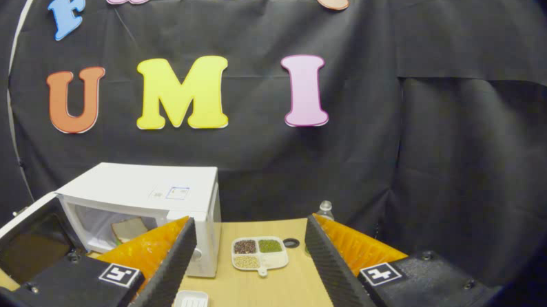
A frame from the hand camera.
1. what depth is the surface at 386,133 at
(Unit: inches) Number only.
34.2
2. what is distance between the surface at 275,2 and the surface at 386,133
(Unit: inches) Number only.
30.3
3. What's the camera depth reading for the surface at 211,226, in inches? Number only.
18.3
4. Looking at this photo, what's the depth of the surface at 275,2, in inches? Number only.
27.5
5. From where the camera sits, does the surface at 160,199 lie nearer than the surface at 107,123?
Yes
